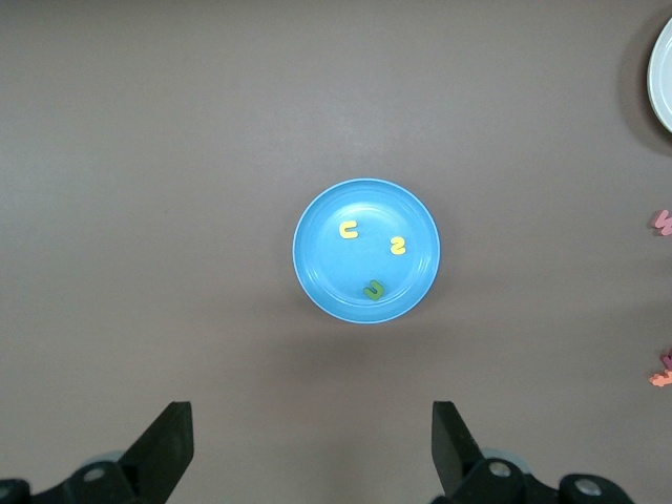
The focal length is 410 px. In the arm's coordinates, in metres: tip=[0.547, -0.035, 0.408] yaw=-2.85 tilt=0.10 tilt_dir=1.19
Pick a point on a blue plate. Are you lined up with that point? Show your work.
Blue plate: at (368, 251)
Going straight down, the gripper lands at: (350, 252)
Gap right in the image ~ 0.024 m
Gap up in the image ~ 0.001 m
Image right, in the arm's axes = (cos(yaw), sin(yaw)) = (cos(-2.85), sin(-2.85)) = (-0.958, -0.287)
Image up, in the arm's axes = (-sin(yaw), cos(yaw)) = (0.287, -0.958)
Move = gap right * image right + gap up * image up = 0.024 * (-0.958, -0.287) + 0.001 * (0.287, -0.958) = (-0.023, -0.008) m
New position = tip + move = (0.547, -0.035) + (-0.023, -0.008) = (0.524, -0.043) m
Length of the move = sqrt((-0.023)**2 + (-0.008)**2) = 0.024 m
Lined up (within 0.02 m)? 0.024 >= 0.02, so no
